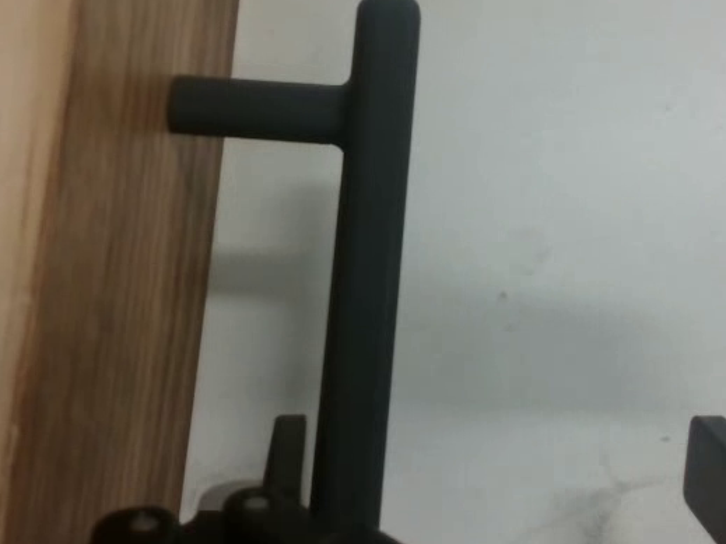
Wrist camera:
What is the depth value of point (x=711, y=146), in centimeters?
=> 26.0 centimeters or so.
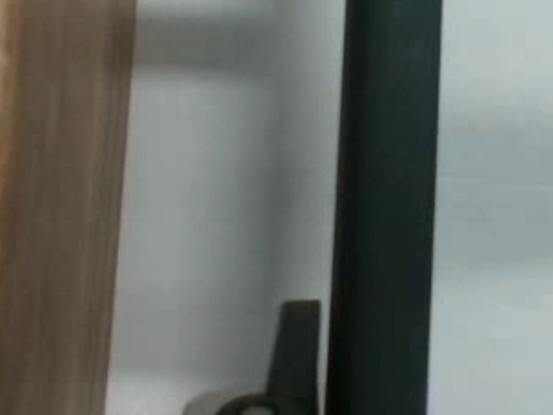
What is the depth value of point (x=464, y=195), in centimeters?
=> 24.9 centimeters or so.
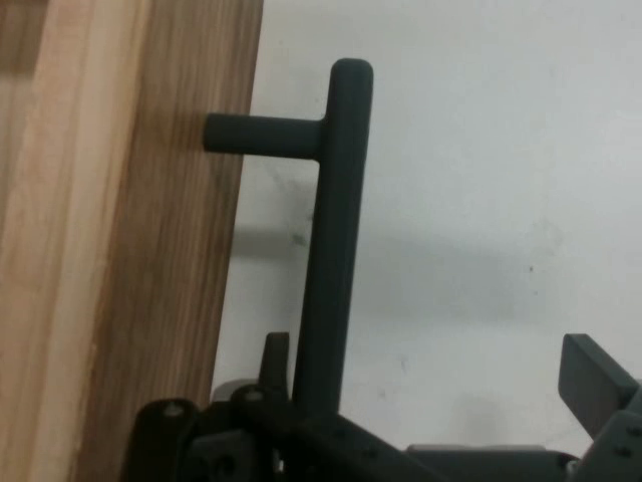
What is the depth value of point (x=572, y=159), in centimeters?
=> 26.4 centimeters or so.
